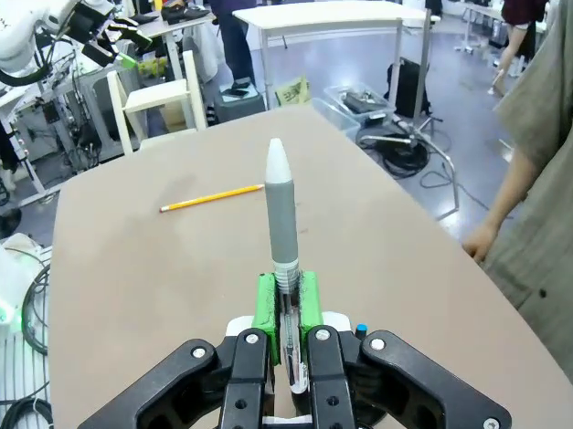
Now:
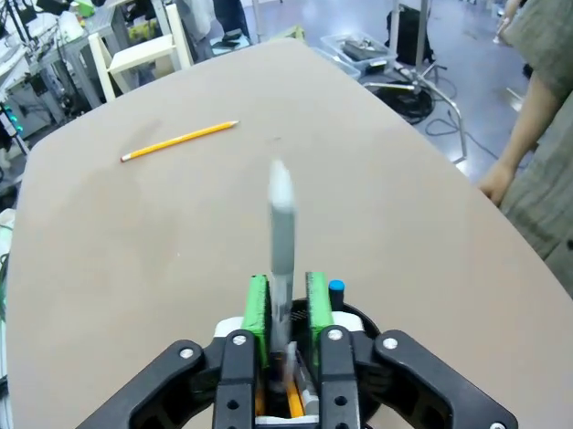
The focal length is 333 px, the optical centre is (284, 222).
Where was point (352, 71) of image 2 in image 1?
[352, 124]
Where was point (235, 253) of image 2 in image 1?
hidden
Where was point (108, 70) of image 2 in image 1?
[123, 109]
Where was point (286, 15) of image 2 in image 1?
[291, 61]
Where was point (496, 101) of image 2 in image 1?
[488, 152]
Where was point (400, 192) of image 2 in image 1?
[400, 253]
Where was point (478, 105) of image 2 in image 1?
[471, 157]
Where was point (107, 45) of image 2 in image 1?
[122, 82]
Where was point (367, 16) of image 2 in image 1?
[368, 66]
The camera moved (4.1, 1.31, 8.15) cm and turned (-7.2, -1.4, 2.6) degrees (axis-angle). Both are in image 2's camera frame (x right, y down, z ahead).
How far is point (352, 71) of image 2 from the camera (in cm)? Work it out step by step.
In image 1: (352, 124)
Lens distortion: too large to triangulate
Depth ≈ 186.4 cm
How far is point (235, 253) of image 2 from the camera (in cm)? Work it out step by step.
In image 1: hidden, so can't triangulate
Depth ≈ 32.3 cm
